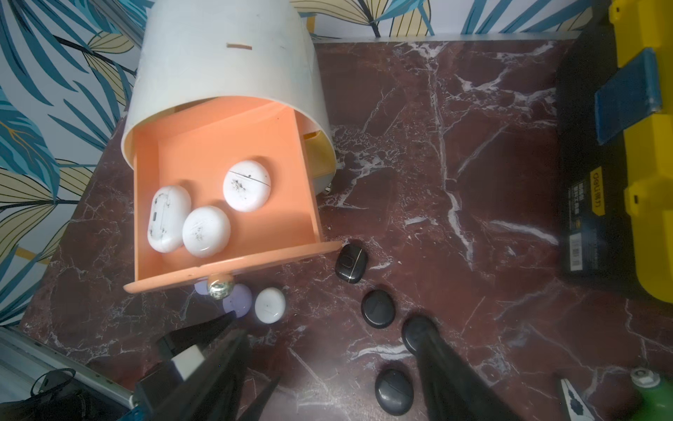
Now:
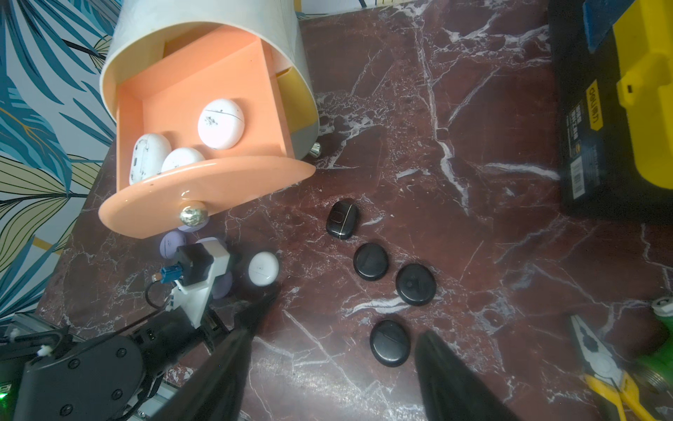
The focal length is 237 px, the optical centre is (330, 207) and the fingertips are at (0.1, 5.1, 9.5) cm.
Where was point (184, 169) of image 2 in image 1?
[222, 261]
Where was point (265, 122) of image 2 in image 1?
[294, 189]
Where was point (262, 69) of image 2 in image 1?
[294, 139]
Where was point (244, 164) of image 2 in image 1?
[283, 256]
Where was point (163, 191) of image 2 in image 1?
[198, 278]
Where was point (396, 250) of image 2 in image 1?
[402, 297]
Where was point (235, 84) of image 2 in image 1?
[262, 142]
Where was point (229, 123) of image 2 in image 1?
[257, 190]
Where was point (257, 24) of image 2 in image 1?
[291, 94]
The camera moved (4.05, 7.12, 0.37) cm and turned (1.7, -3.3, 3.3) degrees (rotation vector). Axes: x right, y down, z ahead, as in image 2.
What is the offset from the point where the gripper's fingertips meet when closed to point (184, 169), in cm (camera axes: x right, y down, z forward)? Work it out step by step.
Match in image 1: (222, 261)
Lens distortion: small
With the camera's turn undone = (222, 261) rotated by (-1.7, 3.3, -3.3) degrees = (241, 273)
Parallax in y = 273 − 169 = 104 px
Pixels from centre = 273 − 207 = 66 px
Depth = (focal length × move down − pixels from centre × move ahead) / parallax = (237 × 7.12 − 66 × 0.37) / 104 = (1687.44 − 24.42) / 104 = 1663.02 / 104 = 16.0 cm
Right of the camera ≈ -9.8 cm
Down from the camera ≈ -2.4 cm
Offset = (right, down, depth) − fingertips = (-9.8, -2.4, 16.0) − (0.1, 5.1, 9.5) = (-9.9, -7.5, 6.5) cm
Between the fingers? no
